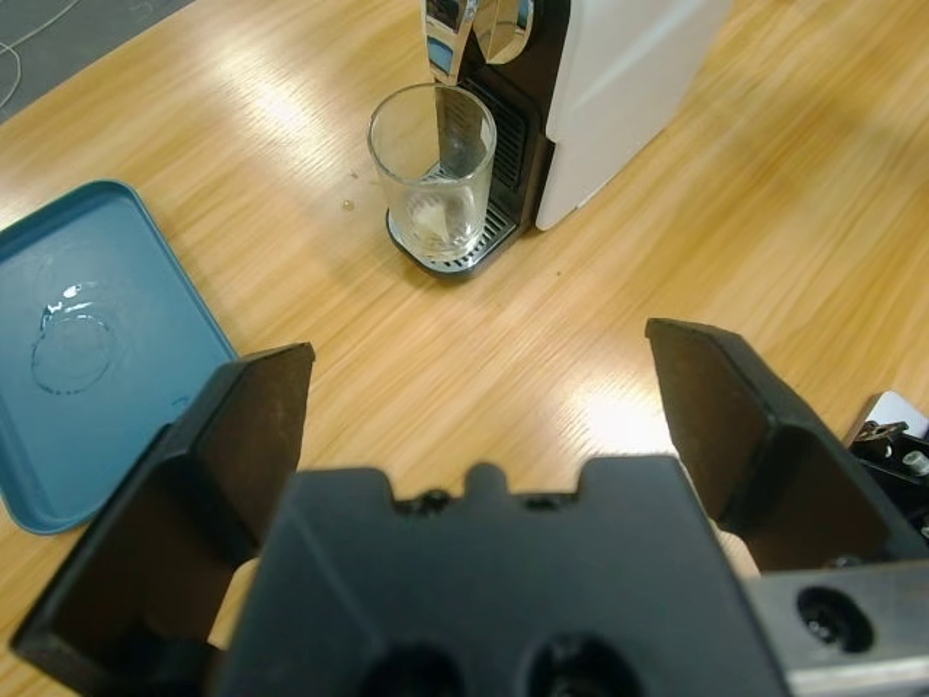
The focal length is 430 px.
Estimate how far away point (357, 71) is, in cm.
39.0
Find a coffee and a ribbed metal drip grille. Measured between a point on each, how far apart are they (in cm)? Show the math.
Coffee: at (433, 221), depth ≈ 27.3 cm
Ribbed metal drip grille: at (497, 227), depth ≈ 32.4 cm
Difference across the image ≈ 4.5 cm
Depth difference = 32.4 - 27.3 = 5.1 cm
Distance = sqrt(difference across the image^2 + depth difference^2) = sqrt(4.5^2 + 5.1^2) = 6.8 cm
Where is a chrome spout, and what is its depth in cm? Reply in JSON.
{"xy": [507, 35], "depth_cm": 19.7}
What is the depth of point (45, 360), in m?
0.305
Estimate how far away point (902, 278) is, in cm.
35.7
